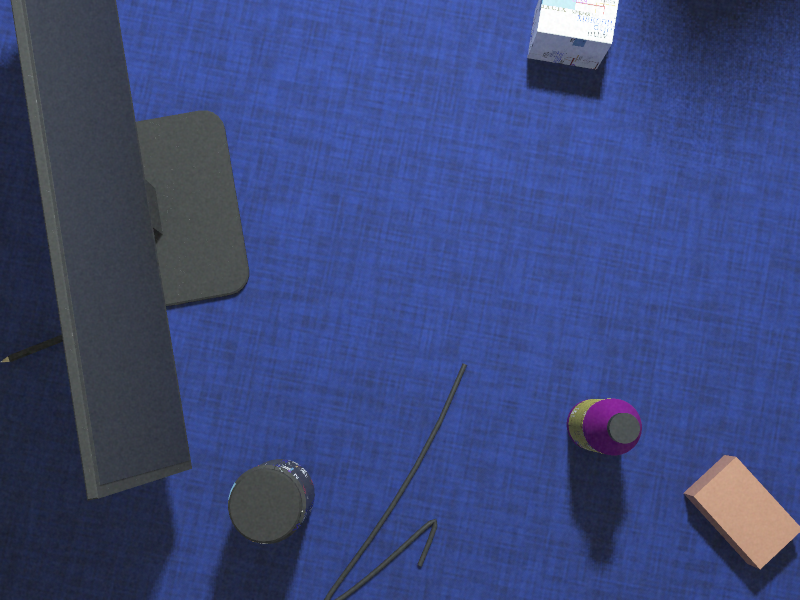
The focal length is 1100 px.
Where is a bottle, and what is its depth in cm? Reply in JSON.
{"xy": [604, 426], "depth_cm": 110.9}
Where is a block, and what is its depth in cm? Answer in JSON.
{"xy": [743, 511], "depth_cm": 121.4}
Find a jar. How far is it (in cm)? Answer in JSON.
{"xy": [271, 501], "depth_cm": 110.9}
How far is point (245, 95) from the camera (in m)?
1.300
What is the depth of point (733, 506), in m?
1.215
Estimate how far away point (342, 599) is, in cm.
124.1
